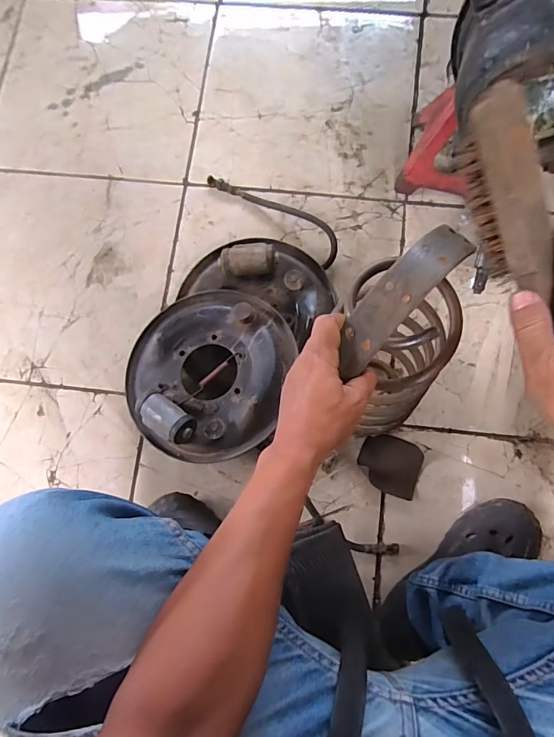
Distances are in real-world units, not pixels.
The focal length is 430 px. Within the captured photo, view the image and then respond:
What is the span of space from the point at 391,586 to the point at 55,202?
2.916 ft

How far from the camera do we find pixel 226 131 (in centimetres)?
85.7

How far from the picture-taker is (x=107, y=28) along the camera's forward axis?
3.025 ft

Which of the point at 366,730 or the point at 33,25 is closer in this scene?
the point at 366,730

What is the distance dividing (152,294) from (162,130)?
0.32 m

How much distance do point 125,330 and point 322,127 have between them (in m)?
0.52

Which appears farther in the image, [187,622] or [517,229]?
[517,229]

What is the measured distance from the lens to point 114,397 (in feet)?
2.43

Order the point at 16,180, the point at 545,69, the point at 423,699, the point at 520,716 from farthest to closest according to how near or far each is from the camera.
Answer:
the point at 16,180 > the point at 545,69 > the point at 423,699 > the point at 520,716

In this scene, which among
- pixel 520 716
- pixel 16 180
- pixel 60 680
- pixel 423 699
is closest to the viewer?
pixel 60 680

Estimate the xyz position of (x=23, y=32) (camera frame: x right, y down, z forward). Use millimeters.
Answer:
(-496, -648, 934)

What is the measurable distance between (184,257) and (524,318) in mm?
626

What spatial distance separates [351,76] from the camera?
2.840ft

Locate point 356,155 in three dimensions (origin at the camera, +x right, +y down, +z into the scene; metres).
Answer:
(0.147, -0.382, 0.827)

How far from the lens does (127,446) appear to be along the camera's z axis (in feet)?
2.34

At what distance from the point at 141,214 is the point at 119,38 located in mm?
375

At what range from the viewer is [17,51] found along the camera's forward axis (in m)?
0.92

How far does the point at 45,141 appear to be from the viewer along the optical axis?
2.852 feet

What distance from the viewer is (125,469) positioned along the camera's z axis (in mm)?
700

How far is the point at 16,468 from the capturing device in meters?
0.71

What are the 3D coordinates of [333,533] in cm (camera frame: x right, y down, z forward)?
(7.0, 20.6, 50.3)

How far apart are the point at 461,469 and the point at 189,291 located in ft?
1.77

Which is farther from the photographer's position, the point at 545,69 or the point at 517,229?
the point at 545,69
